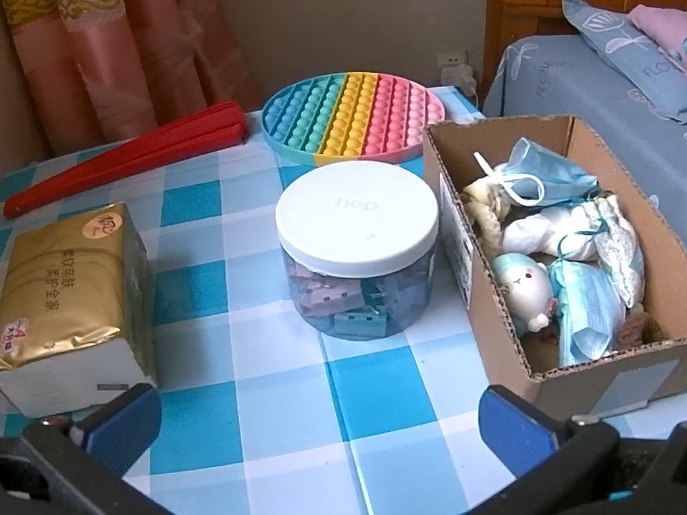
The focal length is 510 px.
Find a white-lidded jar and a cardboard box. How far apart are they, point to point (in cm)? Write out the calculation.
White-lidded jar: at (357, 227), depth ≈ 29.0 cm
Cardboard box: at (620, 382), depth ≈ 22.5 cm
Gap in the image plane ≈ 15.9 cm
Depth gap = 29.0 - 22.5 = 6.5 cm
Total distance = √(gap in the image plane² + depth gap²) = √(15.9² + 6.5²) = 17.2 cm
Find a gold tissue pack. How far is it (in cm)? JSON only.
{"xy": [72, 339], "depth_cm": 25.6}
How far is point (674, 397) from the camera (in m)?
0.256
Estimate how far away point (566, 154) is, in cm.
39.2
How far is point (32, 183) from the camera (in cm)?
49.9
